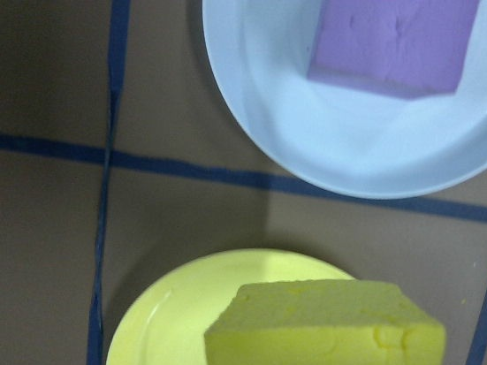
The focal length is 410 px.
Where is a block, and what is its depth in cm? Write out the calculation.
Pixel: (315, 351)
Opposite edges: (206, 352), (443, 352)
Span in pixels = 443 - 206 = 237 px
Actual span: about 6.2 cm
Distance = focal length * actual span / span in pixels = 410 * 6.2 / 237 = 10.7 cm
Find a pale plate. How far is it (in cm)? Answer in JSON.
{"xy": [356, 143], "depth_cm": 23.1}
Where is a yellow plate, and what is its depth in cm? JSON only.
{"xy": [155, 360], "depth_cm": 26.2}
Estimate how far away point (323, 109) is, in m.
0.23
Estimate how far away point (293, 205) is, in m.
0.24
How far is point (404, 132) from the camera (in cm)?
23.0
